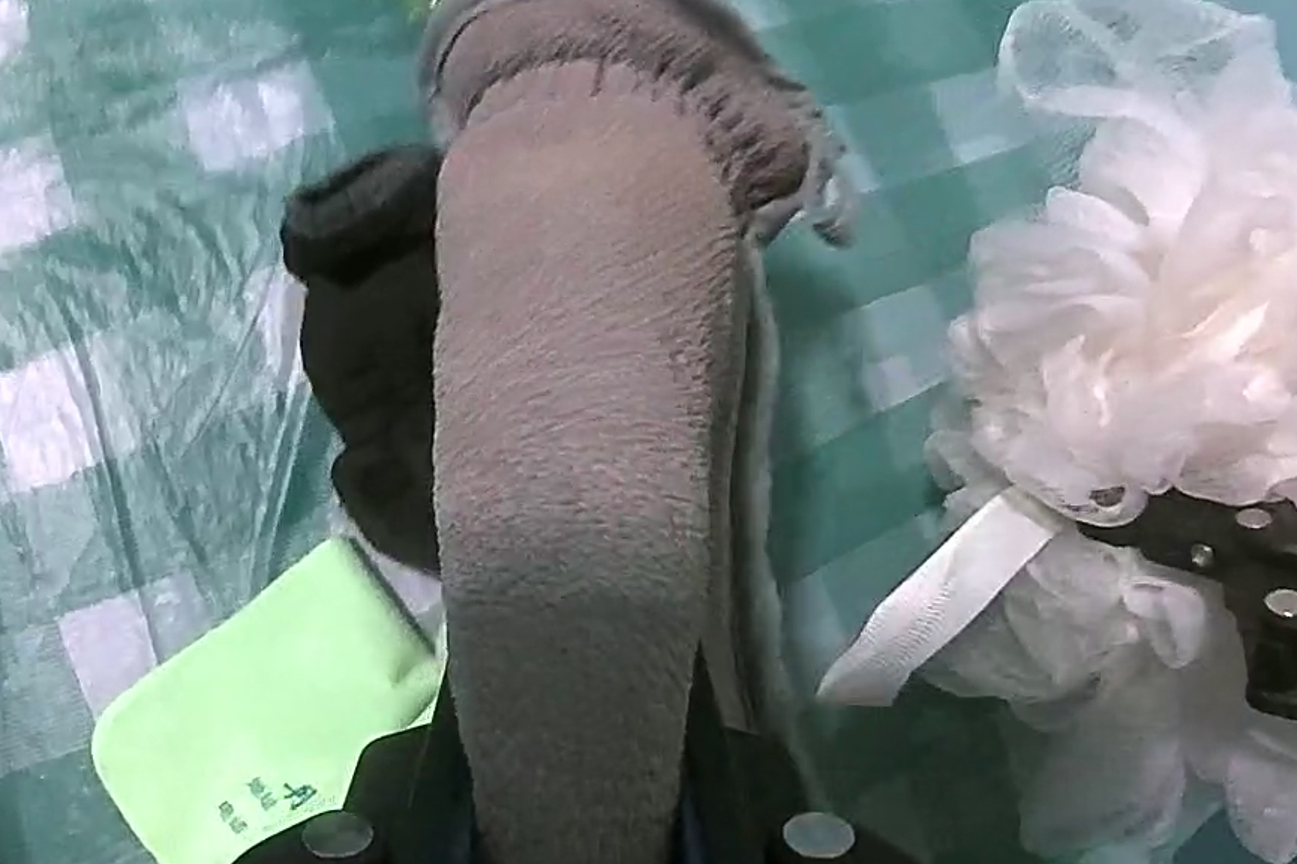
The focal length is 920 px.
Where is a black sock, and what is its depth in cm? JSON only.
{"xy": [372, 342], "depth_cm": 19.1}
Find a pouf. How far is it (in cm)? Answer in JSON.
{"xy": [1219, 312], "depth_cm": 14.3}
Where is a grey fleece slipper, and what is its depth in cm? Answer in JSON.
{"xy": [590, 432], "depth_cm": 10.8}
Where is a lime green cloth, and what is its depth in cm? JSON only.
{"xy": [260, 717], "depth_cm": 19.6}
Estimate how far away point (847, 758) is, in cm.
22.7
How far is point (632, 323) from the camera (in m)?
0.117
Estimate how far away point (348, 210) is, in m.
0.184
